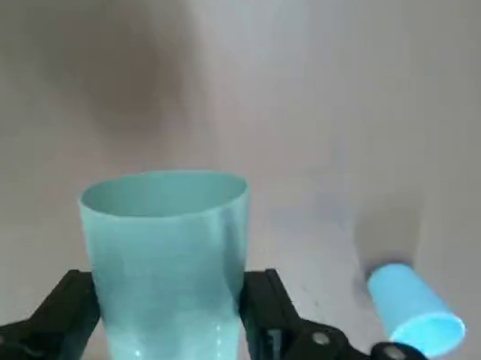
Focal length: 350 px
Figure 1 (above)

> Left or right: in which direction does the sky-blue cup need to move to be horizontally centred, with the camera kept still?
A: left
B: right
A
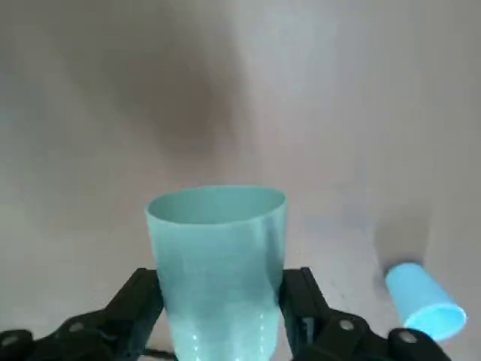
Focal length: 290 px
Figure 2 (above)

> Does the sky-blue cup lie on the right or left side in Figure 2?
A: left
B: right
B
